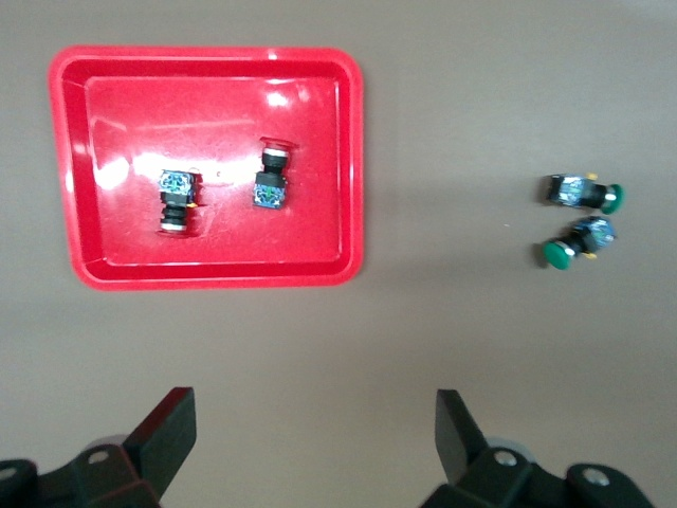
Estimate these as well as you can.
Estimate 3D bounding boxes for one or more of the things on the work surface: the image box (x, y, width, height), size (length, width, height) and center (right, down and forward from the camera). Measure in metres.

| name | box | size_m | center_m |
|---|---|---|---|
| red plastic tray | [49, 47, 314, 243] | [0.331, 0.261, 0.029] | [-0.141, -0.093, 0.472] |

